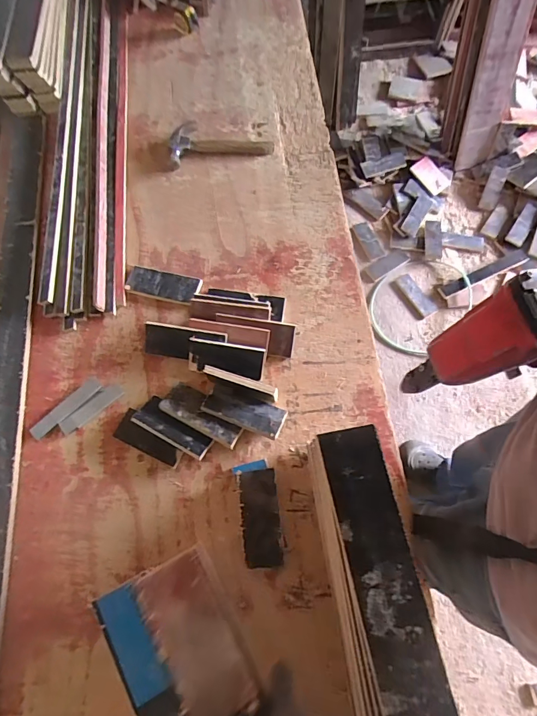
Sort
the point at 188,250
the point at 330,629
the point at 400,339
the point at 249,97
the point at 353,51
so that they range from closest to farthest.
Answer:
the point at 330,629
the point at 188,250
the point at 249,97
the point at 400,339
the point at 353,51

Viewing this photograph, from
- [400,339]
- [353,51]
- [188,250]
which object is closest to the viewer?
[188,250]

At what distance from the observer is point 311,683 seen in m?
0.62

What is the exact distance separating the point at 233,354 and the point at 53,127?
705mm

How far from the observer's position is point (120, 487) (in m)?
0.72

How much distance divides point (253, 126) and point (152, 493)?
0.87m

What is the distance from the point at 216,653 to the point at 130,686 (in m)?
0.22

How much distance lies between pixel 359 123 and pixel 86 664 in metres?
2.33

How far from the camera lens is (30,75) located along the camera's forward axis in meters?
0.92

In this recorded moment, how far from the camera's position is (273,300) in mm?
824

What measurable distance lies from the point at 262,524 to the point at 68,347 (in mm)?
508

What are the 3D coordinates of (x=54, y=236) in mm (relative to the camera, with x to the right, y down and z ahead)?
(-451, -256, 865)

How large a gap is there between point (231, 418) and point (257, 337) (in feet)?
0.52

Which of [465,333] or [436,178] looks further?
[436,178]

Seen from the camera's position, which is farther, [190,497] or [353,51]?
[353,51]

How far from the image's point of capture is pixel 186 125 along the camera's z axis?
3.181 feet

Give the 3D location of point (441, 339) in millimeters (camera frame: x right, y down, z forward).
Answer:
(197, -21, 468)

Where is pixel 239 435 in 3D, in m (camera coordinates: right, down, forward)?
(-0.052, 0.138, 0.727)

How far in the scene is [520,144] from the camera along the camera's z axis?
2019mm

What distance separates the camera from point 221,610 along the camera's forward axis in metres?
0.44

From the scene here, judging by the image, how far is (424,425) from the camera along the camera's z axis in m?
1.45

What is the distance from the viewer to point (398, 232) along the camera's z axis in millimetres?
1753

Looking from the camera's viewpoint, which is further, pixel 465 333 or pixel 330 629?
pixel 330 629
